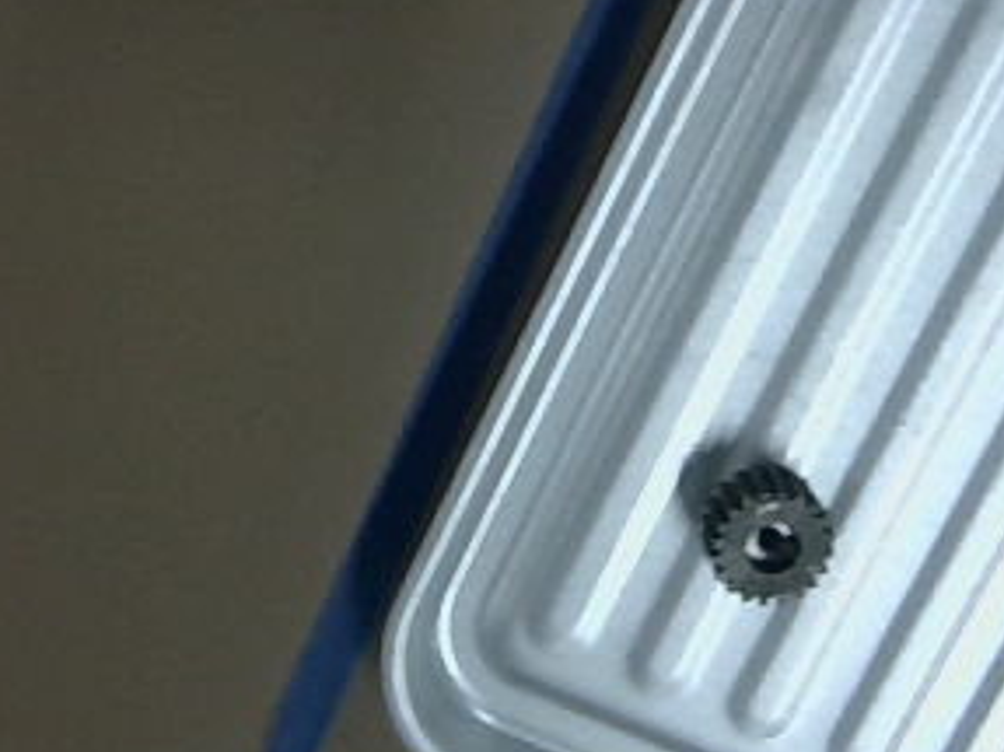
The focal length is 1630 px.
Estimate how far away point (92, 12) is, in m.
0.270
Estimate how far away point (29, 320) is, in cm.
28.1
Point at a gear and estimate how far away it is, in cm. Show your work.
Location: (767, 533)
Endpoints: (736, 472), (797, 594)
Apparent span = sqrt((797 - 736)^2 + (594 - 472)^2) = 136 px
Actual span ≈ 2.3 cm
Distance = focal length * actual span / apparent span = 1630 * 2.3 / 136 = 27.6 cm
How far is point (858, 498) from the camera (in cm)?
28.6
